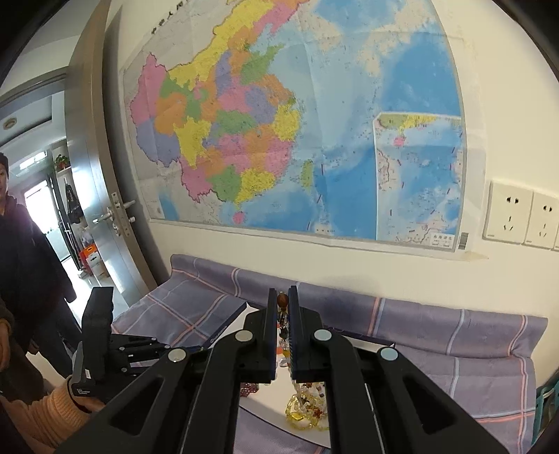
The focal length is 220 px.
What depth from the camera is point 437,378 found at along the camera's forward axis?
0.681ft

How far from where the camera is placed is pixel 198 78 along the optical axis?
32.3 cm

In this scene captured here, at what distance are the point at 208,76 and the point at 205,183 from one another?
0.24 metres

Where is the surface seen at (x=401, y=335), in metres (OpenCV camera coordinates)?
(0.219, 0.171, 0.319)

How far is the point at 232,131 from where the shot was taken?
349mm

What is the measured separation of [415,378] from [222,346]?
0.224 feet

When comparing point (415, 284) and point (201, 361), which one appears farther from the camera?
point (415, 284)

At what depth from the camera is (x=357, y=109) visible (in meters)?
0.24

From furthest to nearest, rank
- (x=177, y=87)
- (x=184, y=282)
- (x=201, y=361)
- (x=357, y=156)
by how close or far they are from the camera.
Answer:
(x=184, y=282), (x=177, y=87), (x=357, y=156), (x=201, y=361)

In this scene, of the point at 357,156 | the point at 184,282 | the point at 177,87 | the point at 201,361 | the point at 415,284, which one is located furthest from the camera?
the point at 184,282

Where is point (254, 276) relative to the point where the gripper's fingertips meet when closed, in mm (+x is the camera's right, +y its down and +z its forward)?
(-60, 43, 357)

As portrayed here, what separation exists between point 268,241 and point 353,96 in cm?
30.9

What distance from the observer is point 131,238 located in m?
0.64

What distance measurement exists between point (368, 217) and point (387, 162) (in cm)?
8.9

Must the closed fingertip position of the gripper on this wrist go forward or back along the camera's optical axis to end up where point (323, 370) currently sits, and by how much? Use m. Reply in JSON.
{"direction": "back", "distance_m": 0.065}

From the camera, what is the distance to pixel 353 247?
0.34 meters

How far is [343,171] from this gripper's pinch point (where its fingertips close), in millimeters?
230

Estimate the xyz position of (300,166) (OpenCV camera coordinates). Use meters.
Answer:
(0.032, -0.117, 0.319)

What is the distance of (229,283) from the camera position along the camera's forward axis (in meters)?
0.53

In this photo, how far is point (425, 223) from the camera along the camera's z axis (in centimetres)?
25.8

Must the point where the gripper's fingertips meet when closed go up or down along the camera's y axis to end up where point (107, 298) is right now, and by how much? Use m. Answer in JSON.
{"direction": "down", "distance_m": 0.021}

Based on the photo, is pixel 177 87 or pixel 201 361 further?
pixel 177 87

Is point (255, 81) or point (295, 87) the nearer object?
point (295, 87)

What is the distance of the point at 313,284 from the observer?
1.387 feet

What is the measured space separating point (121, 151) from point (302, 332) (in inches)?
37.38

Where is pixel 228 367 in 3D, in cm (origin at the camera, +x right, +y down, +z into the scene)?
(-1.7, 4.0, 5.9)

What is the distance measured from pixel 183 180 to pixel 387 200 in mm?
463
